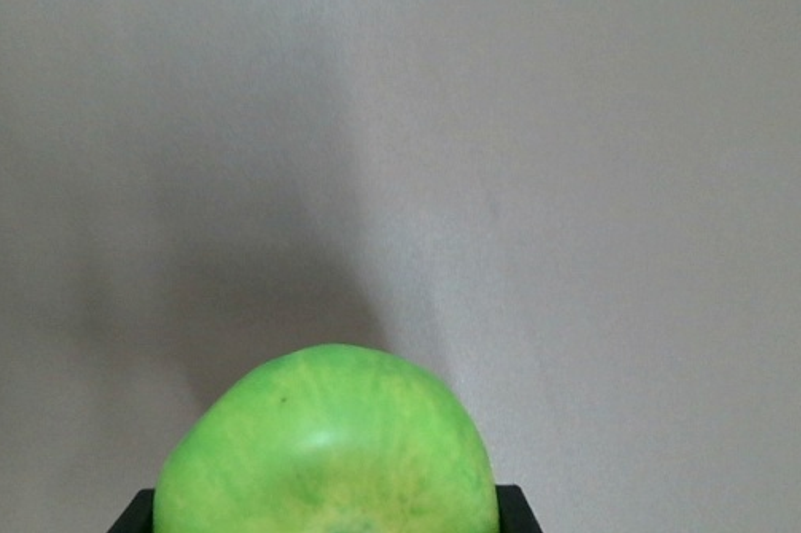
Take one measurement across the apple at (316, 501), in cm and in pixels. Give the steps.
Actual span: about 7.0 cm
Edge pixels: (155, 501), (496, 501)
Span in pixels = 496 - 155 = 341 px
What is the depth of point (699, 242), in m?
0.24
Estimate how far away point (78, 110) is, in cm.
23.2
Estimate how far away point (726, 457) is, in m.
0.24
